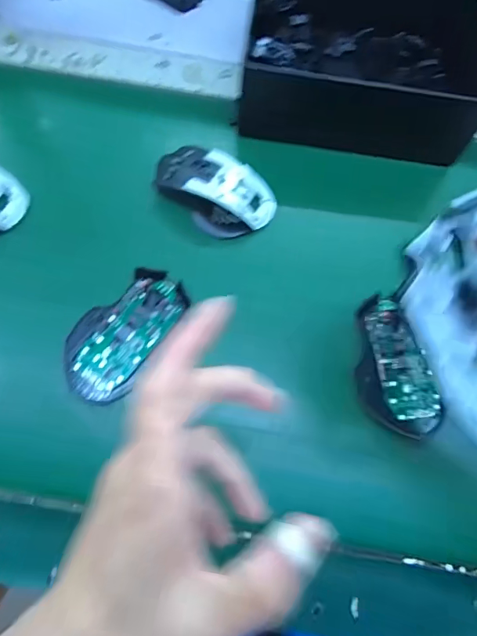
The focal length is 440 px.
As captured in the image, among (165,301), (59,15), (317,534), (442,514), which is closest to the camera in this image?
(317,534)

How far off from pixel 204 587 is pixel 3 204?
36.7 centimetres

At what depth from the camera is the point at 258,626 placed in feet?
0.500

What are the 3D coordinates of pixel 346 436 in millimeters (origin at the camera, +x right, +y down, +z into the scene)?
(119, 128, 494)

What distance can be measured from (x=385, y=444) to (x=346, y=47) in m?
0.441

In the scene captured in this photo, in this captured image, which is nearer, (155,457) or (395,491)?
(155,457)

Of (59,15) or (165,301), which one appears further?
(59,15)

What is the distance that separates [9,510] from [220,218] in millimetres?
283

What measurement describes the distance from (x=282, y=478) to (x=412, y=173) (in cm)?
36.8

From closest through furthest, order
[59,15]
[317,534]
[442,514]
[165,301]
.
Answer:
[317,534]
[165,301]
[442,514]
[59,15]

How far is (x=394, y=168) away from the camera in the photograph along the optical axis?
0.477m

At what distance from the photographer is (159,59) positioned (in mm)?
466

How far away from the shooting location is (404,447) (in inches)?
18.39

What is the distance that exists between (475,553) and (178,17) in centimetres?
63.6

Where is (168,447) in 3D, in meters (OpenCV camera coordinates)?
(-0.027, 0.048, 0.172)

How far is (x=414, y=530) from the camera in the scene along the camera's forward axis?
1.462 feet

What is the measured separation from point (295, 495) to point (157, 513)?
36.0 cm

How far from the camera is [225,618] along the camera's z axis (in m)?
0.156

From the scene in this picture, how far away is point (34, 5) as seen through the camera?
47.7 cm

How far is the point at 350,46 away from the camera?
1.552 ft

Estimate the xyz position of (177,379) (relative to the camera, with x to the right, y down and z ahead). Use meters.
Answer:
(-0.024, 0.023, 0.174)

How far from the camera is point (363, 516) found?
472mm

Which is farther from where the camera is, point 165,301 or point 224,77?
point 224,77
